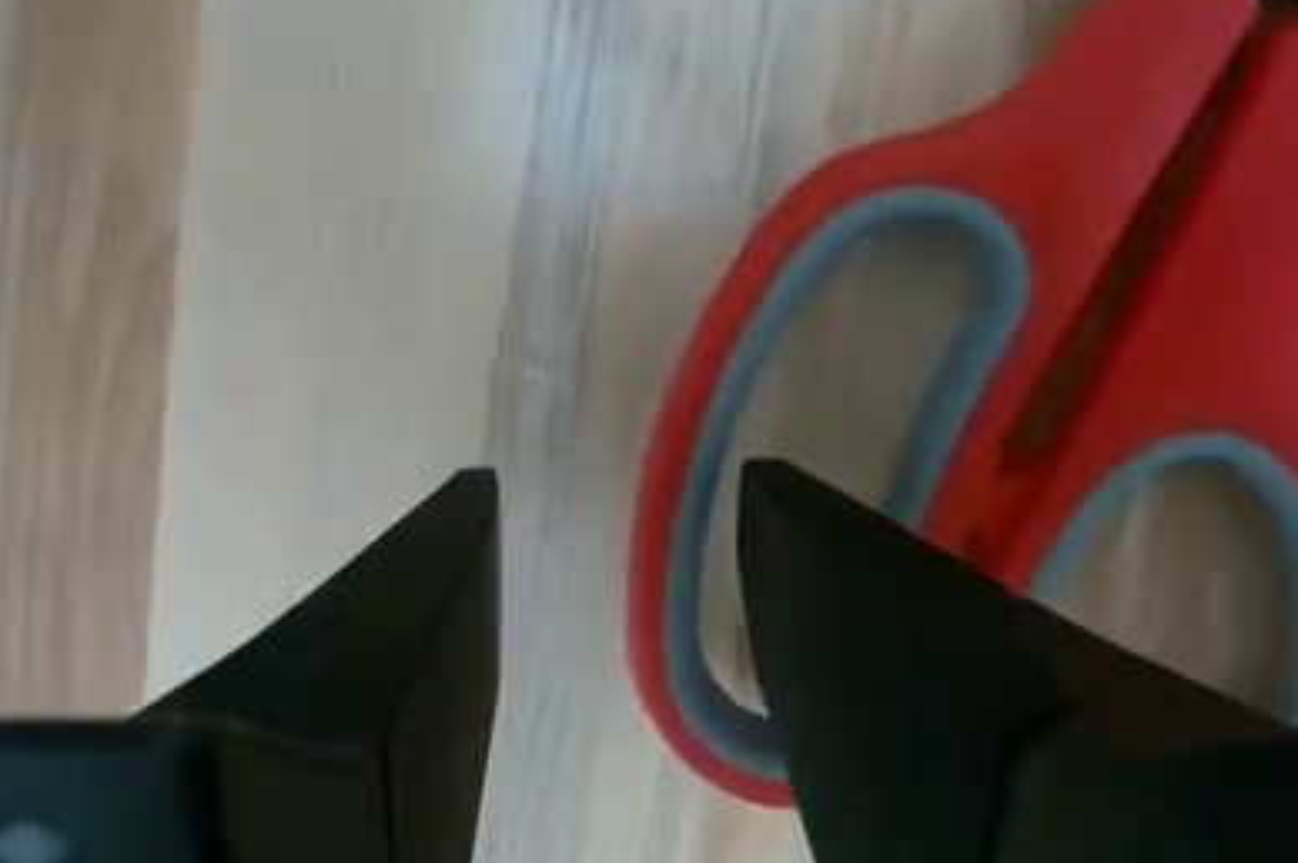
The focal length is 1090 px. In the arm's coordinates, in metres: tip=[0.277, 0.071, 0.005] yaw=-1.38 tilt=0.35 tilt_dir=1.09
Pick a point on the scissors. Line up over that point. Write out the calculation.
Scissors: pixel (1095, 352)
Where the gripper would land: (645, 491)
Gap right in the image ≈ 0.043 m
Gap up in the image ≈ 0.017 m
Image right, in the arm's axes = (cos(yaw), sin(yaw)) = (cos(-1.38), sin(-1.38)) = (0.190, -0.982)
Image up, in the arm's axes = (-sin(yaw), cos(yaw)) = (0.982, 0.190)
Move = gap right × image right + gap up × image up = 0.043 × (0.190, -0.982) + 0.017 × (0.982, 0.190) = (0.025, -0.039) m
Target = tip + move = (0.277, 0.071) + (0.025, -0.039) = (0.302, 0.032) m
Length of the move = √(0.025² + (-0.039)²) = 0.046 m
Lined up already (within 0.02 m)? 0.046 ≥ 0.02, so no
